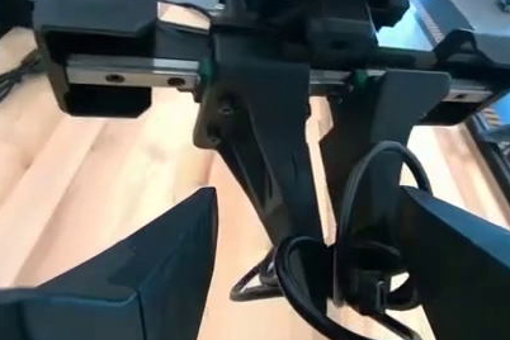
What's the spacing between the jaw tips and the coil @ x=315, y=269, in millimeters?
26 mm
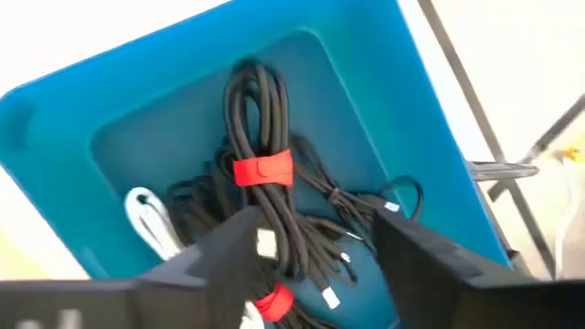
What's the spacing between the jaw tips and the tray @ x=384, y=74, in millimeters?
122 mm
